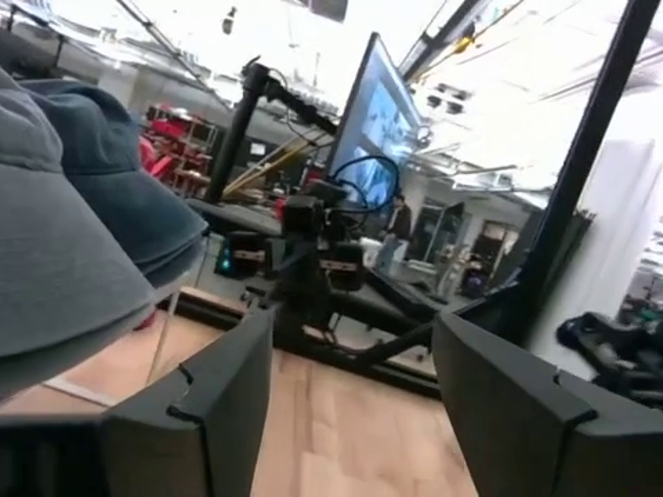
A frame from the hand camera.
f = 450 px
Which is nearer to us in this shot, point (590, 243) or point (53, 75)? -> Point (590, 243) is in front.
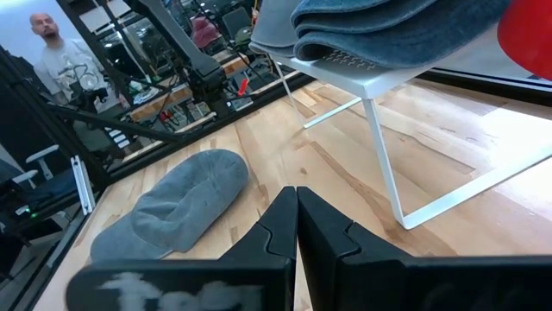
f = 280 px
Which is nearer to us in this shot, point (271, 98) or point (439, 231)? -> Point (439, 231) is in front.
